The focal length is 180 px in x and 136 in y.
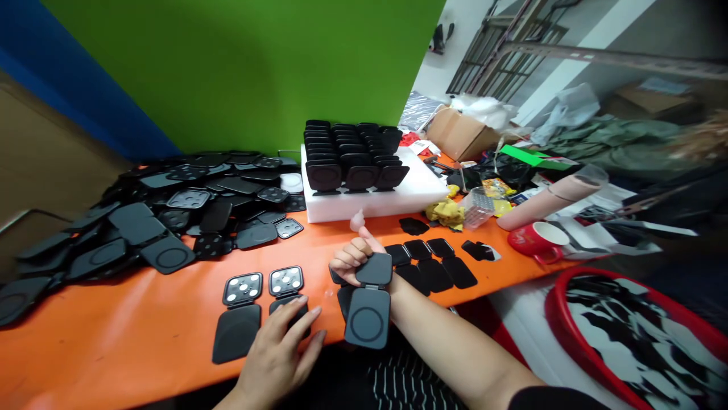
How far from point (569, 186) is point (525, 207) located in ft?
0.38

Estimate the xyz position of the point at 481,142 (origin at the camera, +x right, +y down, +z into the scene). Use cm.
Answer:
(47.0, -33.6, 73.7)

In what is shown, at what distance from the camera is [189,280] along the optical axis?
32.3 cm

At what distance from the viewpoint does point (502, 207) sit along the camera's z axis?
0.46 metres

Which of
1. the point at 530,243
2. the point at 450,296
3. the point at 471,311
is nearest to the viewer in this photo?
the point at 450,296

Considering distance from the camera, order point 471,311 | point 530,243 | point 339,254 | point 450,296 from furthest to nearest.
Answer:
point 471,311
point 530,243
point 450,296
point 339,254

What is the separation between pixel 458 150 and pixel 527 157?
268 mm

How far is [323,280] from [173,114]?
64.7 centimetres

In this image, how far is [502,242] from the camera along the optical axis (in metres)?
0.50

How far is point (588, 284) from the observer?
43.9 cm

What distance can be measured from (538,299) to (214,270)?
29.71 inches

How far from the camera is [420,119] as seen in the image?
1.01 meters

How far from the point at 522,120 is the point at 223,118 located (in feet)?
7.32

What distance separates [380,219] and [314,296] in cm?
26.7

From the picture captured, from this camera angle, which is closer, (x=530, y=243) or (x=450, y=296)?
(x=450, y=296)

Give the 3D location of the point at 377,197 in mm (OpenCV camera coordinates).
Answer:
(21, -19, 400)

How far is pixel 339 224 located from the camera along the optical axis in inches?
18.15

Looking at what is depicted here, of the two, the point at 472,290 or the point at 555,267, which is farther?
the point at 555,267

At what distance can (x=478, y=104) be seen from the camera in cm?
69.7

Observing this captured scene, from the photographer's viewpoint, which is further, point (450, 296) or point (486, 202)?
point (486, 202)

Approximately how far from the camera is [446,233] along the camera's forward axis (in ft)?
1.61

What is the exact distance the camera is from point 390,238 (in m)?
0.46

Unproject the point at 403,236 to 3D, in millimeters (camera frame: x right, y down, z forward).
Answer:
(93, 115, 465)
